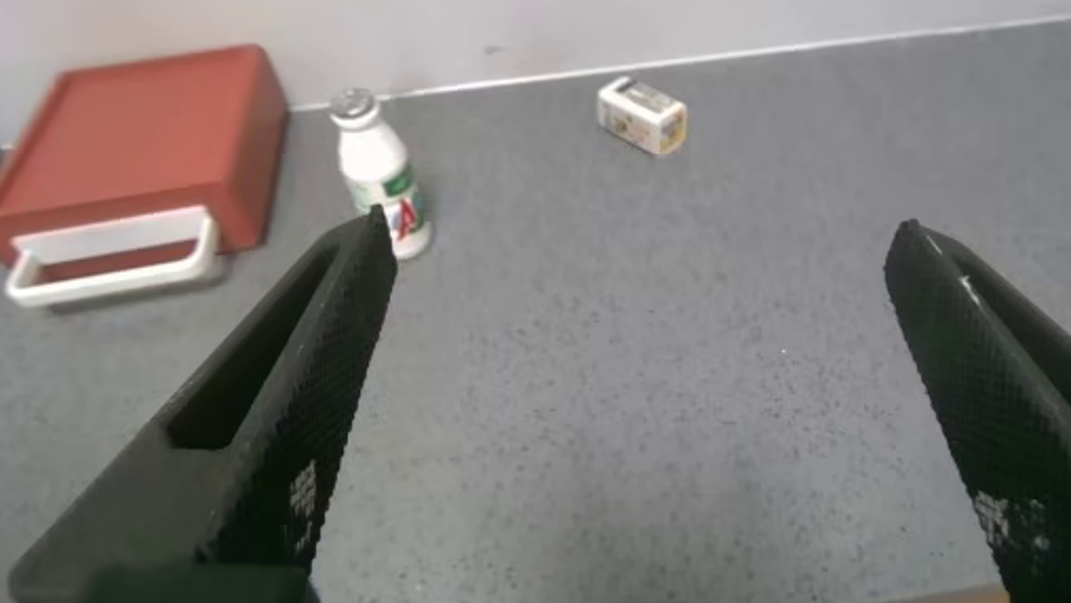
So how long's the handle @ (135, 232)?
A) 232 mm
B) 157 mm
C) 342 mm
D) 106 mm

B) 157 mm

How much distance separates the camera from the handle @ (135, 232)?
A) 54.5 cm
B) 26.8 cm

A) 54.5 cm

